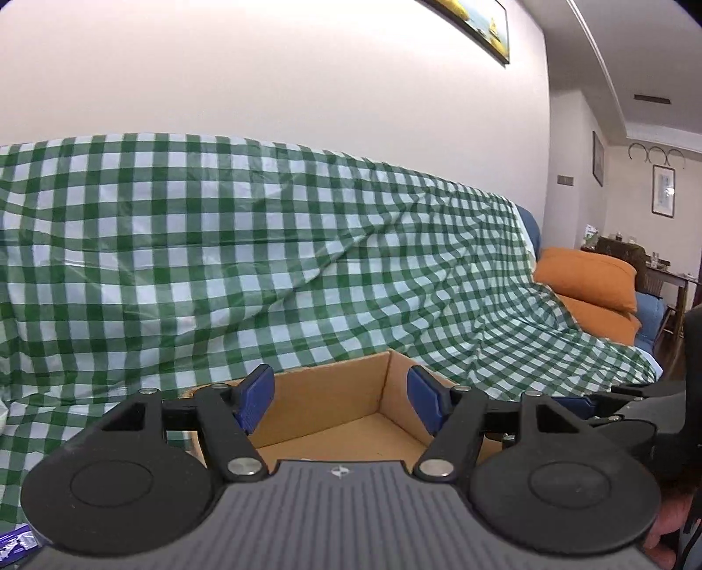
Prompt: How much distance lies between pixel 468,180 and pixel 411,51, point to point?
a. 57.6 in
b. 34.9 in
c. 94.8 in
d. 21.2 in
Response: d

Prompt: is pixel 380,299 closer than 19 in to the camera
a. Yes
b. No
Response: b

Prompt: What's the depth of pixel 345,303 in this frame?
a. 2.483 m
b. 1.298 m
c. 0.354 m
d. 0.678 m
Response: d

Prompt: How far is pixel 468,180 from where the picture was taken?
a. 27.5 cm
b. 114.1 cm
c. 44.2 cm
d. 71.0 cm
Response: b

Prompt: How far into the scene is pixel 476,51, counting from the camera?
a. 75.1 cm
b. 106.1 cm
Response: b

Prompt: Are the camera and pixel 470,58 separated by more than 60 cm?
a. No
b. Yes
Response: b

